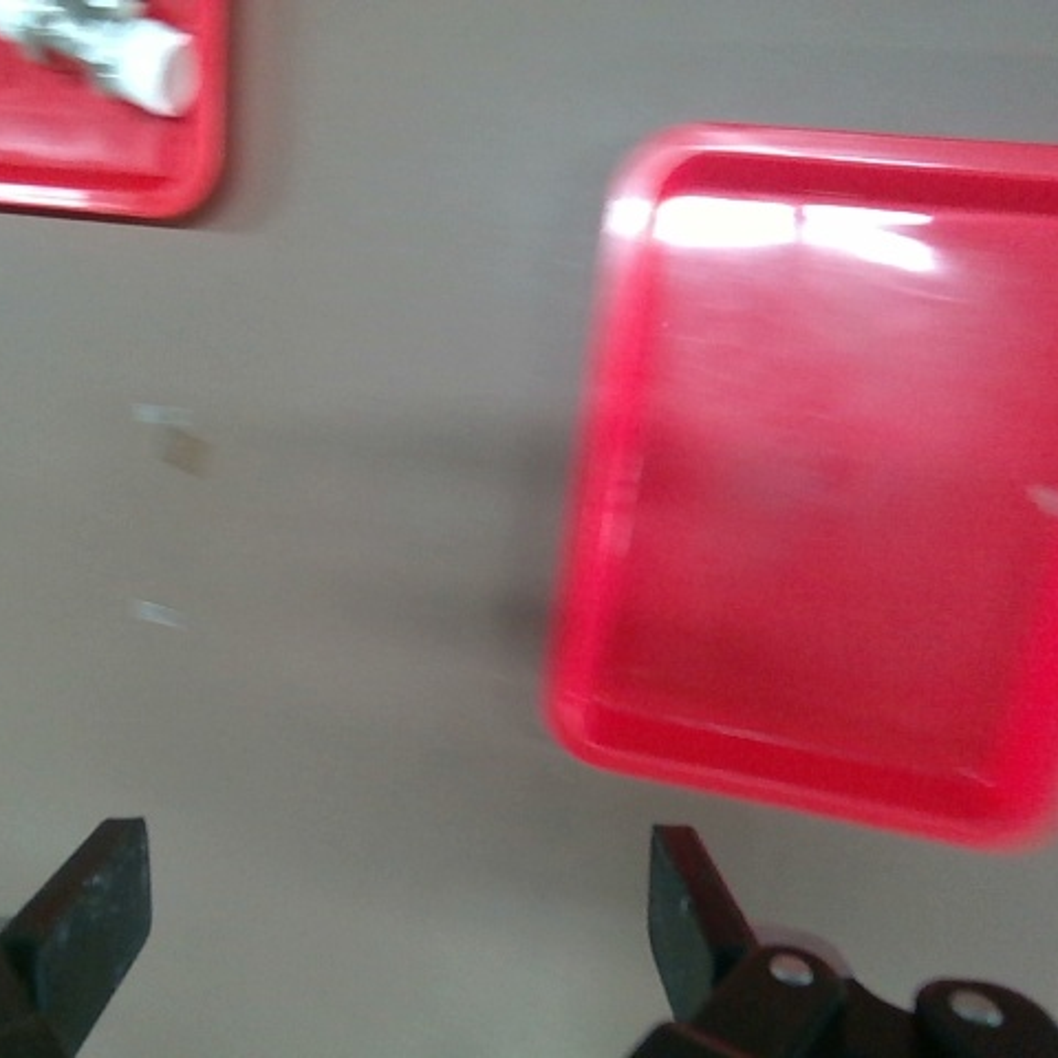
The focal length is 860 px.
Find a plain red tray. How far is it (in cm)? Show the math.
Position in the image: (858, 583)
Opposite edges: (828, 811), (910, 139)
Span in the image = √((910 − 828)² + (811 − 139)²) = 677 px
Physical span ≈ 33.1 cm
Distance from the camera = focal length × physical span / span in the image = 860 × 33.1 / 677 = 42.0 cm
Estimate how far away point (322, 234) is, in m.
0.473
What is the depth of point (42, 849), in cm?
63.5
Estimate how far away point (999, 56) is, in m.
0.379
